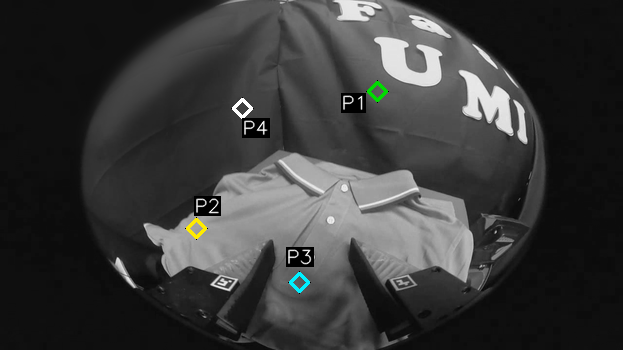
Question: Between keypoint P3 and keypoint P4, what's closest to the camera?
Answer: keypoint P3

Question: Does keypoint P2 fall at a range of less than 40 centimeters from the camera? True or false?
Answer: true

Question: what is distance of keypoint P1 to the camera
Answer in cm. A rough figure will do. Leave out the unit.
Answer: 55

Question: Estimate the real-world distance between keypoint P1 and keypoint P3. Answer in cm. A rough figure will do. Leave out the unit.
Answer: 76

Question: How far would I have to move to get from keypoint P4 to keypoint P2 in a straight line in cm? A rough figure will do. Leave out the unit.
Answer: 58

